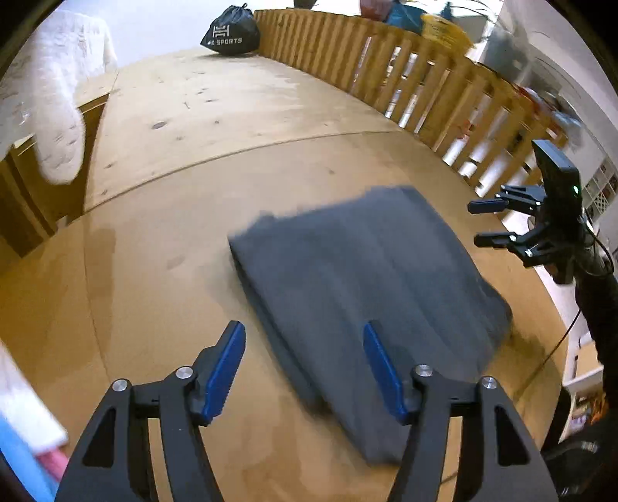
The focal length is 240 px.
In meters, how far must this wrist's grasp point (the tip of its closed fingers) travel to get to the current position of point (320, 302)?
0.08

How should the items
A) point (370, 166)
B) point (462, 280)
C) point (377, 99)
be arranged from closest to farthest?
point (462, 280) → point (370, 166) → point (377, 99)

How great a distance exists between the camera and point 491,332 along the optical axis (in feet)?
0.76

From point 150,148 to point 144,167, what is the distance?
0.06 m

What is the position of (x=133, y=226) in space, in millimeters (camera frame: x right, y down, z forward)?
(-207, -43, 228)

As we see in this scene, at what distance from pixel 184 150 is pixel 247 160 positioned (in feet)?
0.36

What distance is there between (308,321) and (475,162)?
0.57 m

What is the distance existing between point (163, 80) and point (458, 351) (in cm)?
99.3

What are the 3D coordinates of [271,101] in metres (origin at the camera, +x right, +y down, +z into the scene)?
(-0.081, -0.382, 0.470)

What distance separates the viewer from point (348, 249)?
9.51 inches

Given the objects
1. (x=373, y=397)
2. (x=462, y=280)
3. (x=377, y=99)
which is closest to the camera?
(x=373, y=397)

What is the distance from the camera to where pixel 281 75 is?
625 millimetres

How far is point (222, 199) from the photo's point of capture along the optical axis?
0.28 m

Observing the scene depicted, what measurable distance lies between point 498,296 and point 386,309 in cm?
21.6

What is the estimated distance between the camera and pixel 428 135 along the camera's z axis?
0.51m

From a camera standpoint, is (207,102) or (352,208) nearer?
(352,208)

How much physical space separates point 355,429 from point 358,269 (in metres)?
0.15

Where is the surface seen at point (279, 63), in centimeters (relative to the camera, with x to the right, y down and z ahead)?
(-11.2, -84.5, 74.5)

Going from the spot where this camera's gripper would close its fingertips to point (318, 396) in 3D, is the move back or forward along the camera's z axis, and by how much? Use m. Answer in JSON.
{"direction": "forward", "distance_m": 0.048}

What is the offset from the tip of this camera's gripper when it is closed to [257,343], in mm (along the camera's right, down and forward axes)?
(-43, 38, 71)

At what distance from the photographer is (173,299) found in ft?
0.66

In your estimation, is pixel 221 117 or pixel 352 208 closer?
pixel 352 208

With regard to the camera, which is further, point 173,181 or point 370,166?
point 370,166

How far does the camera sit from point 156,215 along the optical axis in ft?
0.80

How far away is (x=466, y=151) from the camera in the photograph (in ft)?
1.47

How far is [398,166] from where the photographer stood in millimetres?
410

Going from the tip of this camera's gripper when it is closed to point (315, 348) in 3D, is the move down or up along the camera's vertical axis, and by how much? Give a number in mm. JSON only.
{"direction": "down", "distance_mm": 36}
